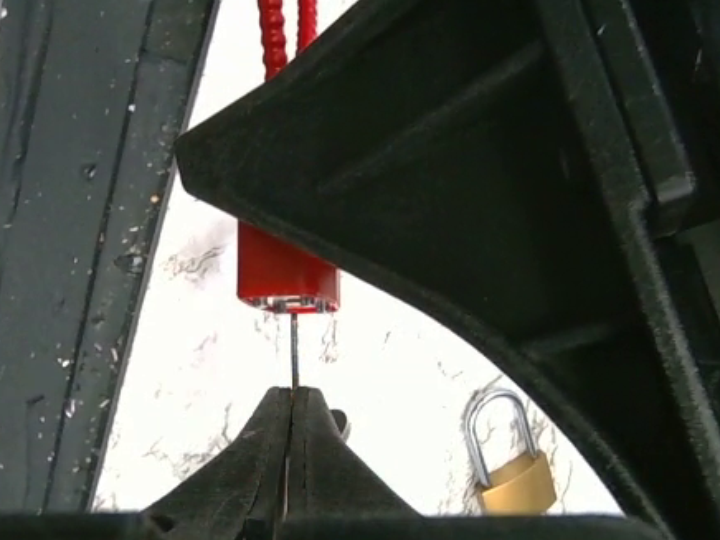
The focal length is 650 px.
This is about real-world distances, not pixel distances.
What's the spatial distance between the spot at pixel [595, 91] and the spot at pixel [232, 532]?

6.9cm

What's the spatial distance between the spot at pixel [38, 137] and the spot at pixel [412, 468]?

29.9cm

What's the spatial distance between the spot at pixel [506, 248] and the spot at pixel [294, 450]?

4.6cm

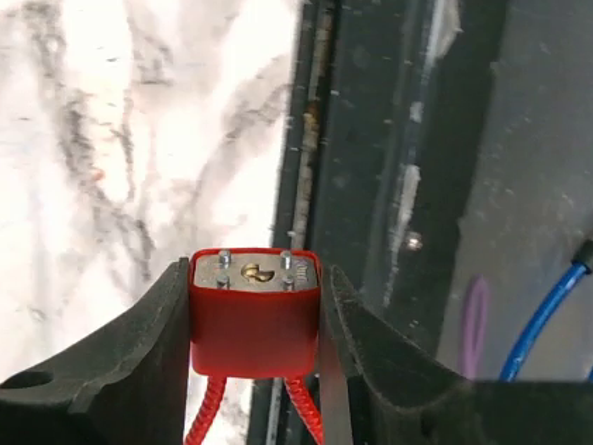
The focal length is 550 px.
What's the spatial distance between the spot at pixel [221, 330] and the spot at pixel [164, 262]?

16.7cm

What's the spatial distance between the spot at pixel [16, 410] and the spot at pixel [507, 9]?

36.0cm

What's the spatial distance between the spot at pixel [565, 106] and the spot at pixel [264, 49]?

25.6cm

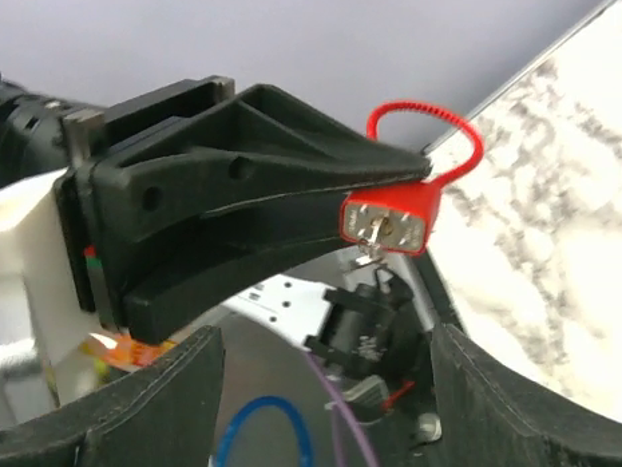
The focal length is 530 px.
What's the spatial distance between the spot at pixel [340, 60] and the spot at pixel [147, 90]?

22.6cm

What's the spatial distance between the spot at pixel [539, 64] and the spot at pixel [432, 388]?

40.7cm

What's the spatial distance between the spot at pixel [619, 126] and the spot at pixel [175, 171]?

51.2cm

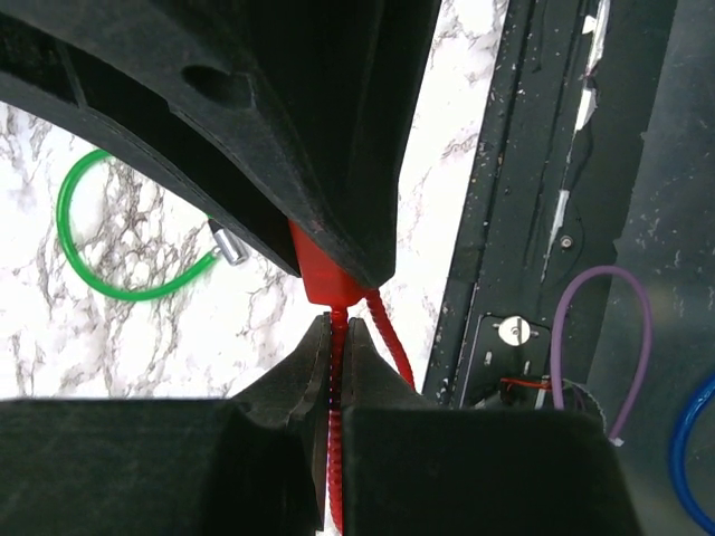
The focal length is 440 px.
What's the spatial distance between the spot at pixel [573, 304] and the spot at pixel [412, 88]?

38.9cm

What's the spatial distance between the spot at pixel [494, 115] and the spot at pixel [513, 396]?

28.6cm

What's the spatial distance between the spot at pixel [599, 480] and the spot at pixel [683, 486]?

51.7cm

